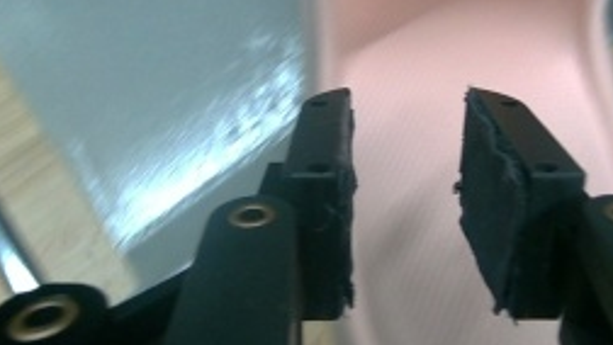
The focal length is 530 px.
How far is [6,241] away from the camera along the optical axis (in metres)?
0.377

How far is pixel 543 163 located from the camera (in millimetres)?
79

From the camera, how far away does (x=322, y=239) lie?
8.3 centimetres

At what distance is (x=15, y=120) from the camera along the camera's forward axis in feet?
1.326

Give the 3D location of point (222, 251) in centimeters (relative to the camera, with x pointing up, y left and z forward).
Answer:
(-1.0, 1.0, 7.0)

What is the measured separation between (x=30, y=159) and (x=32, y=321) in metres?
0.368

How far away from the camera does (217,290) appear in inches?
2.49

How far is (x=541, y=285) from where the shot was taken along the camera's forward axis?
0.262ft

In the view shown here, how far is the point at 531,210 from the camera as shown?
7.8 centimetres

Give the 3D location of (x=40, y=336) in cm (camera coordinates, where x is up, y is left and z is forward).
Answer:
(-1.8, 2.9, 6.2)

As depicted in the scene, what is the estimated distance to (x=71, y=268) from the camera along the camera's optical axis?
36.9 centimetres

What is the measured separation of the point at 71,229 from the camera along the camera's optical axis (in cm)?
37.7

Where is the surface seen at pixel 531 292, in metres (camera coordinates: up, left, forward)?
(-0.019, -0.036, 0.081)
